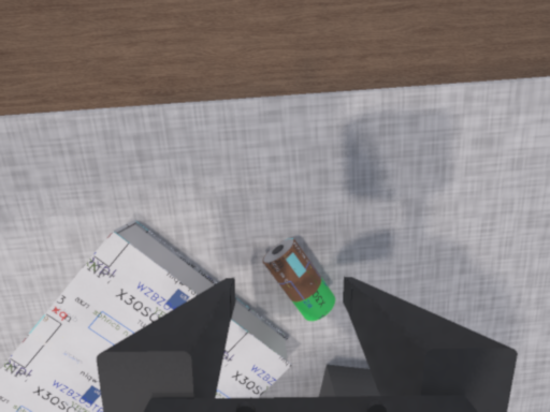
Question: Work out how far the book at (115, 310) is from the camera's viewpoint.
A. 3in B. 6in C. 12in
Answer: B

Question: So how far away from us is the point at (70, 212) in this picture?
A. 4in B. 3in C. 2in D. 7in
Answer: D

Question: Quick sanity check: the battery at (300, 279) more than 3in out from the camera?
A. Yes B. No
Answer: A

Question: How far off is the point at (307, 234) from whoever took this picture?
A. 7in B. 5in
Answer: A

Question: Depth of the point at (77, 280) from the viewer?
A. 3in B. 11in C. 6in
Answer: C

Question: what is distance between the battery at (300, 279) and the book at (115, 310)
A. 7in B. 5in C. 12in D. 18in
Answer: B

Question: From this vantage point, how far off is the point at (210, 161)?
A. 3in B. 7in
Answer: B

